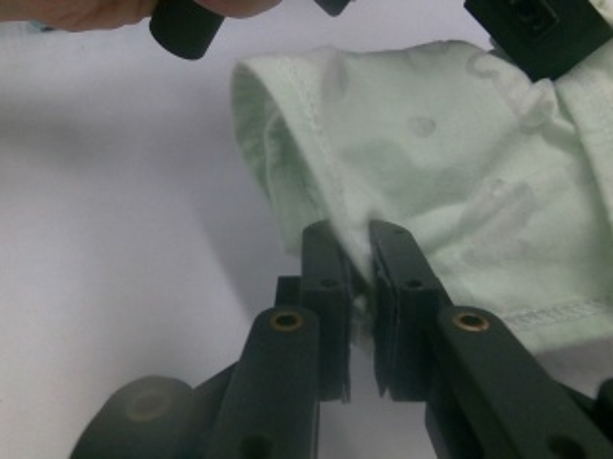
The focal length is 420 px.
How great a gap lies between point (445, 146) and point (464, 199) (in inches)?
0.55

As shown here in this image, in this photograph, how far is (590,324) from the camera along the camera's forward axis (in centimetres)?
8.6

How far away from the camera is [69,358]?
145 millimetres

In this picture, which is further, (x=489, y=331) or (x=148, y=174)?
(x=148, y=174)

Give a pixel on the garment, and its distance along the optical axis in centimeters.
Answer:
(483,163), 9.9 centimeters

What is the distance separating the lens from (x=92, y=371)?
0.142 meters

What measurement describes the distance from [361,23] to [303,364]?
0.256 m

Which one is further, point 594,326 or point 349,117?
point 349,117

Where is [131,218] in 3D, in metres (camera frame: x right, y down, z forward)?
(-0.075, -0.005, 0.180)

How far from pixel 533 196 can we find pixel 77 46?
28.0 cm

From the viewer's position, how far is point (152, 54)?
0.831 feet

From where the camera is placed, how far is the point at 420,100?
0.359 feet

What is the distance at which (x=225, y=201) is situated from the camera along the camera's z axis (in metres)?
0.182

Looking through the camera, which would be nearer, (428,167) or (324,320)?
(324,320)

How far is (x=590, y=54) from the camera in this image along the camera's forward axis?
0.326 feet

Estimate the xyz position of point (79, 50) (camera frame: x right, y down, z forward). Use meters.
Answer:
(-0.141, -0.111, 0.260)

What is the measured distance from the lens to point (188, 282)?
0.160m

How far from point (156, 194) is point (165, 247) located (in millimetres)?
30
